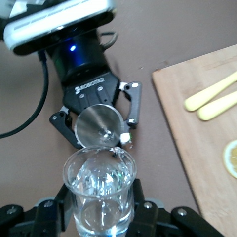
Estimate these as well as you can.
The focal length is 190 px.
less depth (point (77,45) vs point (170,167)):
point (77,45)
point (64,90) range from camera:
0.233 meters
far object point (176,225) vs point (117,82):
point (117,82)
distance camera to point (62,164):
0.336 meters
point (188,98) distance from lens:
0.305 meters
